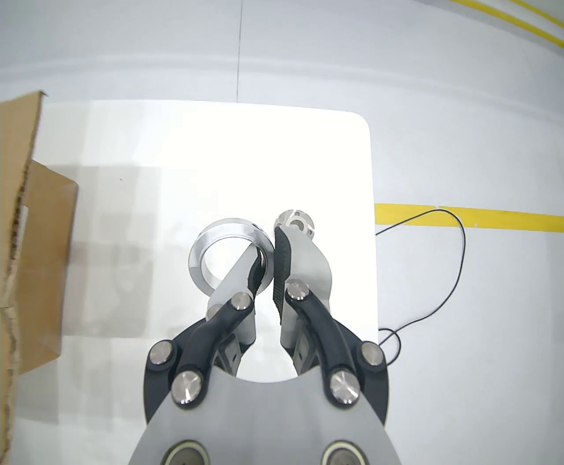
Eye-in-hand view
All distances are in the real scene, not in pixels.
Straight-line distance, the spot at pixel 101,241 to the spot at pixel 489,384?
Answer:
140.7 centimeters
Estimate how far from the lens the spot at pixel 447,95 is.
Answer:
110.1 centimeters
What is the true 3D distance from the spot at pixel 331,259 to the spot at pixel 447,95?
Answer:
145.2 centimeters
the spot at pixel 101,241 further from lens than the spot at pixel 489,384
(yes/no)
Answer:
no
From the camera, how far is the spot at pixel 327,104?
Answer:
99.5 centimeters
How far into the scene is the spot at pixel 309,267, counting from the camera?
Answer:
8.9 centimeters
What's the front-to-back distance from the spot at pixel 331,259 to the spot at pixel 257,100, relative to the camera?
Answer:
67.0 centimeters
If you measured straight from the spot at pixel 309,267 to the spot at pixel 327,104 with a ruler, what would you get?
Answer:
112.8 centimeters
